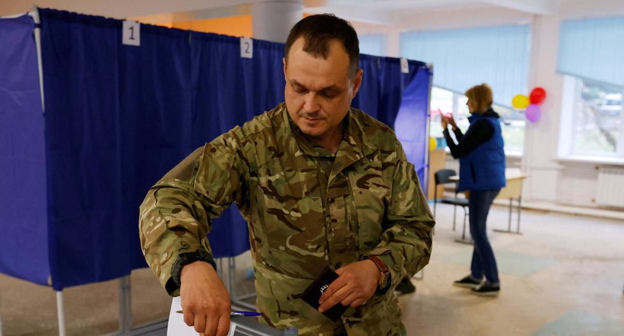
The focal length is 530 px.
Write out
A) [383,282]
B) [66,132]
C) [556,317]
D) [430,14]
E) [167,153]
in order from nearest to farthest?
[383,282], [66,132], [167,153], [556,317], [430,14]

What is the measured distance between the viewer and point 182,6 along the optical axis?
5445mm

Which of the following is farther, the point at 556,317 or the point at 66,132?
the point at 556,317

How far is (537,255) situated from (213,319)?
5166 millimetres

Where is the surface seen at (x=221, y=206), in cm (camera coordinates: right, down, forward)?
(-18, 8, 106)

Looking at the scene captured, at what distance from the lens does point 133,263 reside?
2.80 metres

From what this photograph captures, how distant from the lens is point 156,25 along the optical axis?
8.86 feet

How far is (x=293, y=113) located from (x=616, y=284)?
4362mm

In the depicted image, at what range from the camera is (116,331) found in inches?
127

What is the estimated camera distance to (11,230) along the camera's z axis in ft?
8.45

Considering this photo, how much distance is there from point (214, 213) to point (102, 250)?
69.7 inches

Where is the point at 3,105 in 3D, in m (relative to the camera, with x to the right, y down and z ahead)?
(-1.47, -0.30, 2.52)

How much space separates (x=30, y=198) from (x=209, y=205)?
1820mm

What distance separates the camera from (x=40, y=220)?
244 centimetres

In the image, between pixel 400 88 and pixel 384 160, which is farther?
pixel 400 88

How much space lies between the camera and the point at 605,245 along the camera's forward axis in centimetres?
570

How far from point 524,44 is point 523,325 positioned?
544 centimetres

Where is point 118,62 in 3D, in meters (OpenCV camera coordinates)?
(-0.95, -0.51, 2.58)

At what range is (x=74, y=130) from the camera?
7.98 ft

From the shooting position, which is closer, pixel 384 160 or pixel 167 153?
pixel 384 160

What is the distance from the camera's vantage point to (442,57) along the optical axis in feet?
28.4

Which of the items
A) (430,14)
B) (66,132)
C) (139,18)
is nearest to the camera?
(66,132)

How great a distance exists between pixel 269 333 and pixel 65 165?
1913 mm
